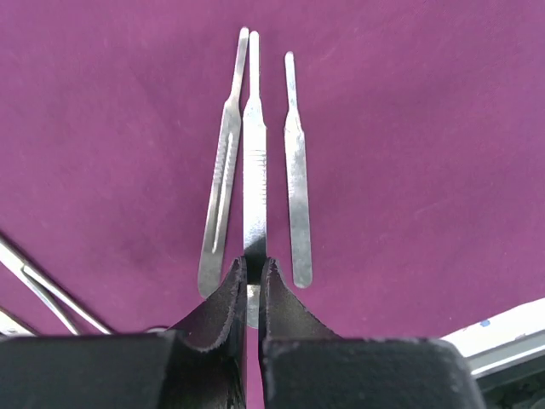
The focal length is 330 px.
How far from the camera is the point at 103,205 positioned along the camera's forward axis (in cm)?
15.4

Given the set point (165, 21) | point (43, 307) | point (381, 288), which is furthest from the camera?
point (381, 288)

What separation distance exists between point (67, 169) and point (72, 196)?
0.01 m

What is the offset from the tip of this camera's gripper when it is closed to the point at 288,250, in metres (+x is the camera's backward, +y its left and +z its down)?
(-0.035, -0.014, 0.000)

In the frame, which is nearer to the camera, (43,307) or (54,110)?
(54,110)

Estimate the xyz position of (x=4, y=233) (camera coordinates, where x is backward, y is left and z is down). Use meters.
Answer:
(-0.152, 0.127, 0.012)

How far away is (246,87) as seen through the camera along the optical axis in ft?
0.46

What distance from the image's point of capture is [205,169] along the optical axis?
15.5 centimetres

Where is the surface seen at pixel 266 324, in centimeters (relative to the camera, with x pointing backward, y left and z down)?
(-7.8, 0.3, 2.7)

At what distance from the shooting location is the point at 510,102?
16.5 cm

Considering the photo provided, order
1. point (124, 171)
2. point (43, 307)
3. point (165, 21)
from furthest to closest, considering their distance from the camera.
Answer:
point (43, 307)
point (124, 171)
point (165, 21)

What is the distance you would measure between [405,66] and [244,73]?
72 mm

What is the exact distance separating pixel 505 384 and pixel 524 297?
0.09 metres

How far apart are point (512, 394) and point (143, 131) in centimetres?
35.3

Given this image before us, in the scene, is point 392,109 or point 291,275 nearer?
point 392,109

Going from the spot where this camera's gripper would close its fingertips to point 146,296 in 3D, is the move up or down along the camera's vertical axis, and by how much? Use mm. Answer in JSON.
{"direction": "down", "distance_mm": 24}

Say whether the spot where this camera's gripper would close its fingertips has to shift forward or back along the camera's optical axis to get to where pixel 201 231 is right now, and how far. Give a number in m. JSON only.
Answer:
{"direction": "forward", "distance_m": 0.021}

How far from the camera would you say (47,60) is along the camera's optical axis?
0.12 m

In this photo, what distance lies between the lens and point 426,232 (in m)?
0.19

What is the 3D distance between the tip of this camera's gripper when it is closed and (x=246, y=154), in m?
0.05

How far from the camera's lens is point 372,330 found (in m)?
0.22

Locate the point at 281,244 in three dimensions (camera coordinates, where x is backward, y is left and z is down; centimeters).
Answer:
(-18.1, -0.2, 2.0)

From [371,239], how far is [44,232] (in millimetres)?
167

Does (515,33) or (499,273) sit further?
(499,273)

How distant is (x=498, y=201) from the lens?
19.3 centimetres

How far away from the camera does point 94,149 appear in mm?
142

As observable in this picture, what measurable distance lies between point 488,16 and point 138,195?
0.579 feet
